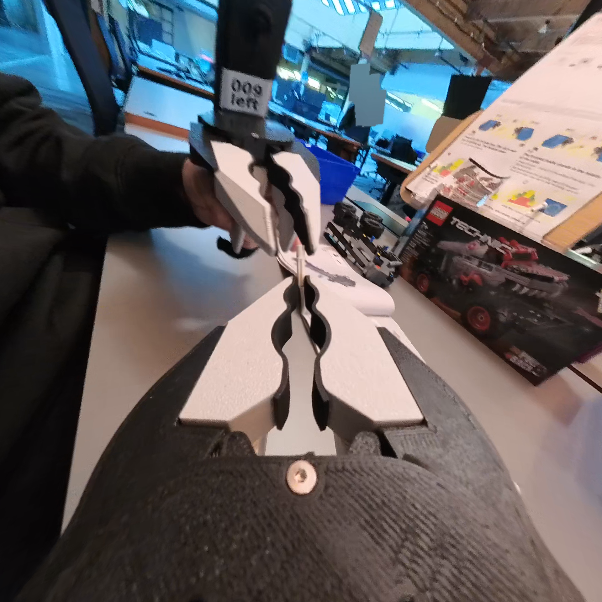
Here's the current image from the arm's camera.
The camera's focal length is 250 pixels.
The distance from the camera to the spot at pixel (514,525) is 0.047 metres.
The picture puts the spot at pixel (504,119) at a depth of 0.491 metres.
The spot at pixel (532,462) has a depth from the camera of 0.224 metres.
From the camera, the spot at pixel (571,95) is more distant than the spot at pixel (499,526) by 0.388 metres.
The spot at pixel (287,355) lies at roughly 0.232 metres from the camera.
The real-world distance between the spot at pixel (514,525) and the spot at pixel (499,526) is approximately 0.003 metres.
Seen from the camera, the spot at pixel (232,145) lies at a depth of 0.183 metres.
